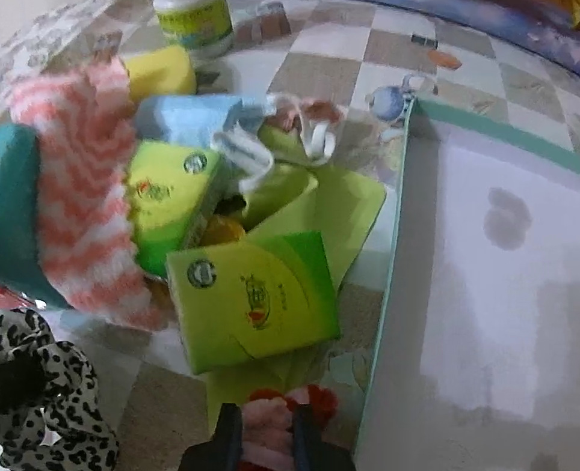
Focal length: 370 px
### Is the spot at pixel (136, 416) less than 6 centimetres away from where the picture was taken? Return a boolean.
false

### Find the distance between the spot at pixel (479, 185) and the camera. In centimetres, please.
21.0 centimetres

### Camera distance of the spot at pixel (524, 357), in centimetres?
15.5 centimetres

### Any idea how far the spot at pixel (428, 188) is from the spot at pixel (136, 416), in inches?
8.0 inches

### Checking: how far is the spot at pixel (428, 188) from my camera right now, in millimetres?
209 millimetres

